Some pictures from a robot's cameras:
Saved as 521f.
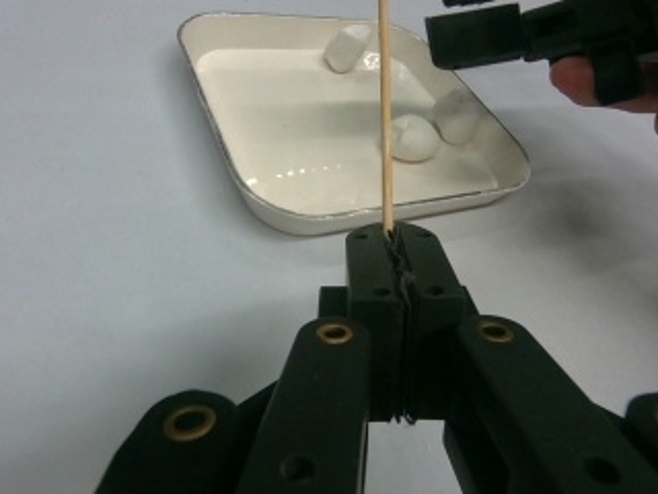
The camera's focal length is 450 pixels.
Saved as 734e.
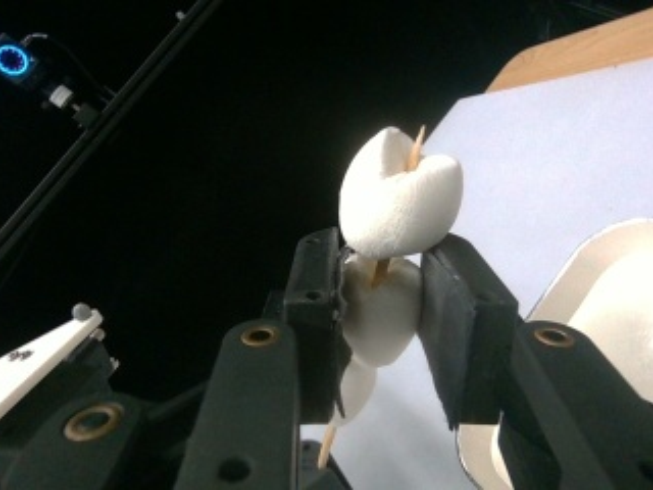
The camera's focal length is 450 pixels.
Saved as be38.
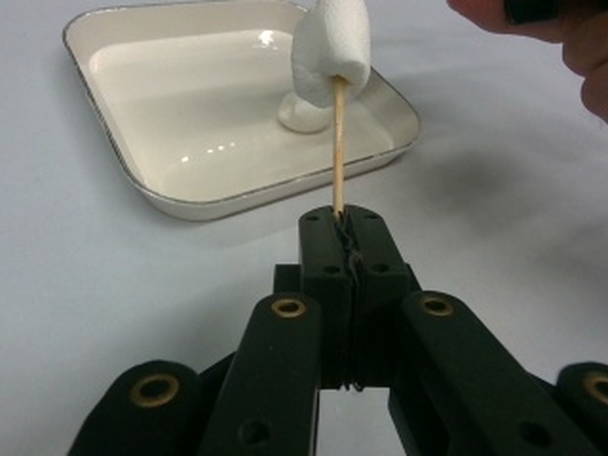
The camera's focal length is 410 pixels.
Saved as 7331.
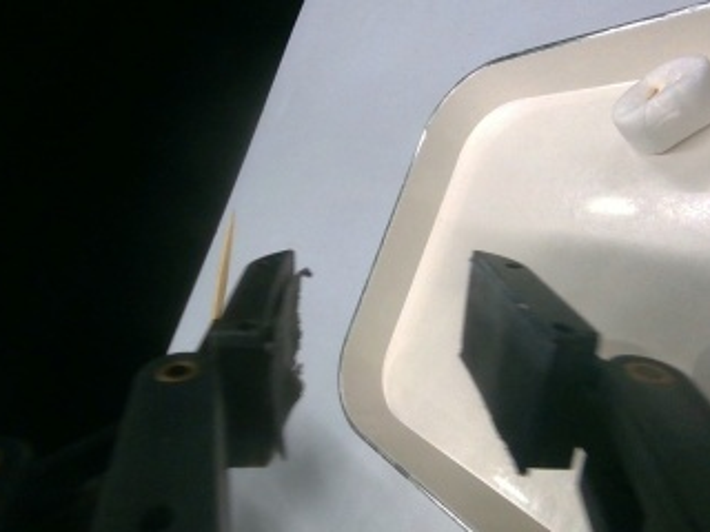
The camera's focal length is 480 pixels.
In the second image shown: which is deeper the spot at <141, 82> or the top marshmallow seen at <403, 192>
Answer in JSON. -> {"estimate": "spot at <141, 82>"}
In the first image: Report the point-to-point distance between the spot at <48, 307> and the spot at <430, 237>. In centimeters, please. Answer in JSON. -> {"estimate_cm": 12.0}
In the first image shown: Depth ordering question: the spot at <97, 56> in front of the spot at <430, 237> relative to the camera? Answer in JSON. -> {"estimate": false}
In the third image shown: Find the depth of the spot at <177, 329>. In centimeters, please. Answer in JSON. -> {"estimate_cm": 14.3}
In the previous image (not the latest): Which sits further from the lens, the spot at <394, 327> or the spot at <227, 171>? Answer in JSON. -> {"estimate": "spot at <227, 171>"}
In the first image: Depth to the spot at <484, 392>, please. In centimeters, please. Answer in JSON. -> {"estimate_cm": 6.2}
